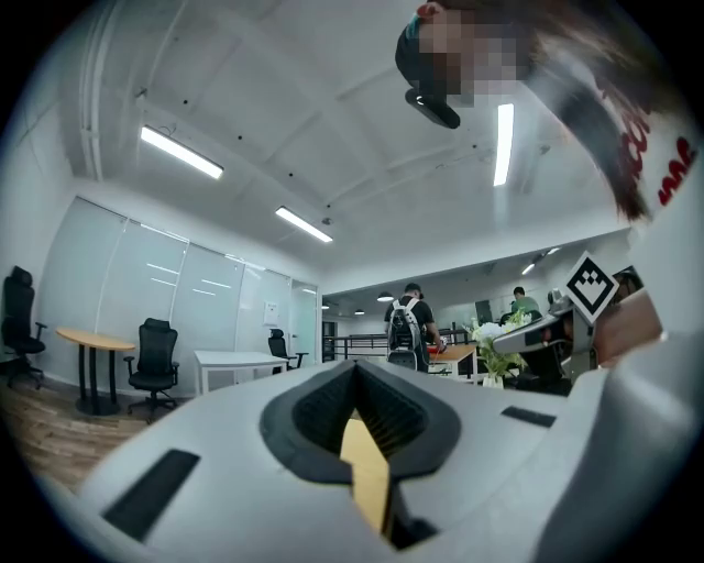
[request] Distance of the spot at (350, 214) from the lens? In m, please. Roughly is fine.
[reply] 3.54
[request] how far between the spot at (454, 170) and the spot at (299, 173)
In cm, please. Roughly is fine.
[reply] 274
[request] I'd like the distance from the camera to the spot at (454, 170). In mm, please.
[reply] 2369
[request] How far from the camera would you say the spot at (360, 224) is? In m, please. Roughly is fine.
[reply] 3.86
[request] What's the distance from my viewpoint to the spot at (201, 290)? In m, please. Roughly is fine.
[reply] 2.02
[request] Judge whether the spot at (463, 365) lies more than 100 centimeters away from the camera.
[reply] Yes.
